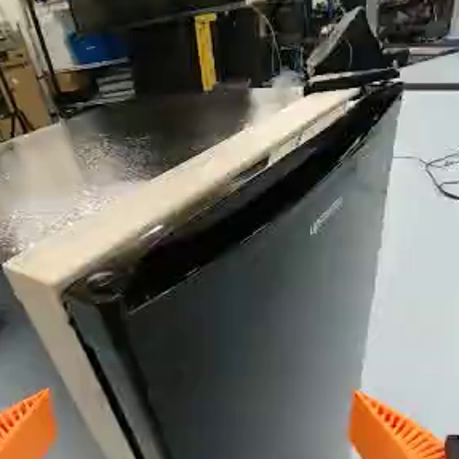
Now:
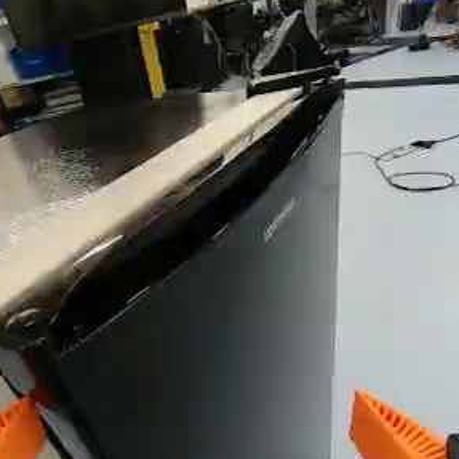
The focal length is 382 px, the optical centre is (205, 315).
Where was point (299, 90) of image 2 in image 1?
[357, 90]
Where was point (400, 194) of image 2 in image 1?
[450, 202]
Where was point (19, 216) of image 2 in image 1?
[89, 193]
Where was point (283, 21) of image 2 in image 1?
[343, 17]
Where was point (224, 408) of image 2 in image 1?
[256, 388]
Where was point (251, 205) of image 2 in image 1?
[301, 198]
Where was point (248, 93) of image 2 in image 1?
[305, 91]
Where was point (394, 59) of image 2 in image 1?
[456, 62]
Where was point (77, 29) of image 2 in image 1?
[135, 17]
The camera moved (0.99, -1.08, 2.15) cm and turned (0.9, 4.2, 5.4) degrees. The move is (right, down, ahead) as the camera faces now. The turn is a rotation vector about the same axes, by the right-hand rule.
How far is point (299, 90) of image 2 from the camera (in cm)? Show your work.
In image 1: (357, 90)
Lens distortion: small
Without the rotation = (357, 90) rotated by (-0.9, -4.2, -5.4) degrees = (304, 92)
Parallax in x = 304 − 299 = 5 px, too small to triangulate
Depth ≈ 41.6 cm
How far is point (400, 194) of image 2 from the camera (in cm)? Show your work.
In image 1: (450, 202)
Lens distortion: small
Without the rotation = (450, 202) rotated by (-0.9, -4.2, -5.4) degrees = (400, 193)
Parallax in y = 193 − 194 = -1 px, too small to triangulate
Depth ≈ 192.3 cm
